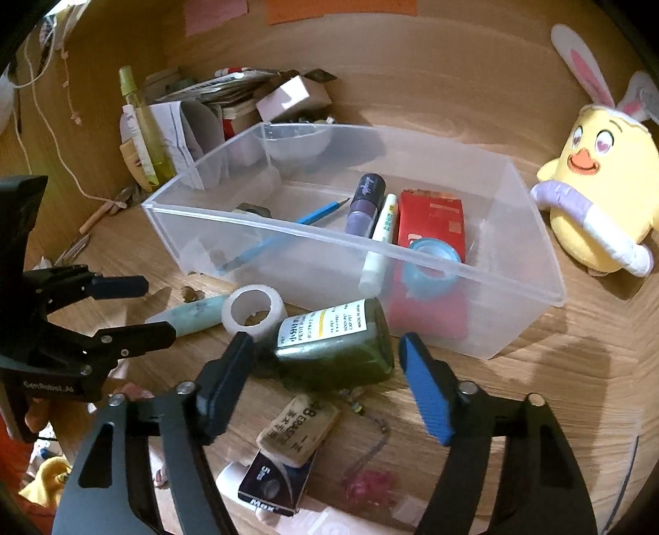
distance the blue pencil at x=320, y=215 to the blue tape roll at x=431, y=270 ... 5.8 inches.
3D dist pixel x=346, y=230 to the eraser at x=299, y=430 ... 5.7 inches.
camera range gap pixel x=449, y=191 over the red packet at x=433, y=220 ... 1.2 inches.
